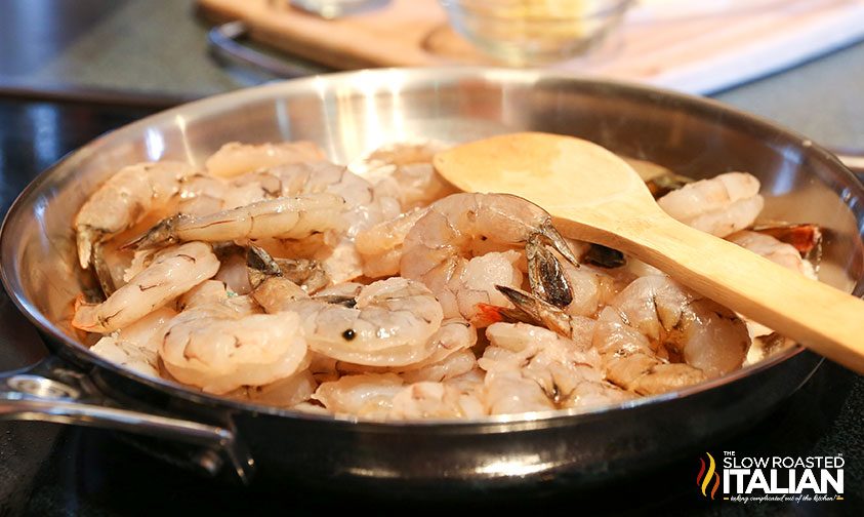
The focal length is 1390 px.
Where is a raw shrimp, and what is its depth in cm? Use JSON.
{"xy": [658, 322], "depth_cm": 44.9}
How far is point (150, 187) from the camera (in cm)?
52.8
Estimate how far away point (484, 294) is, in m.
0.452
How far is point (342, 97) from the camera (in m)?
0.603
